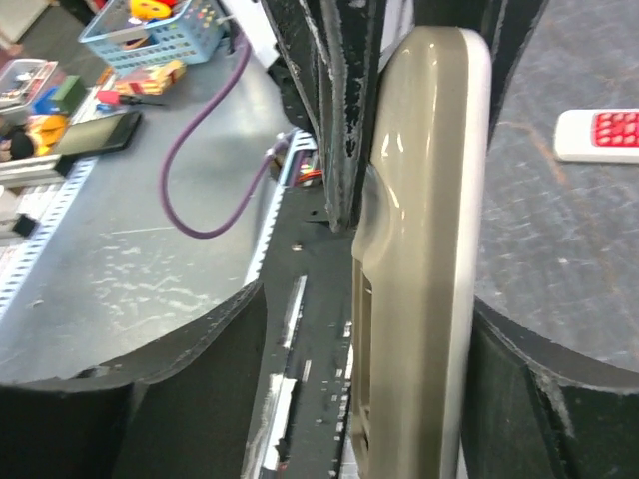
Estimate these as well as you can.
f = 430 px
### is the camera less than 40cm away from the spot at pixel (614, 242)
Yes.

### Of the two, the spot at pixel (549, 55) and the spot at pixel (574, 286), which one is farther back?
The spot at pixel (549, 55).

### So how far away from us is the spot at pixel (280, 151) in this picture?
53.0cm.

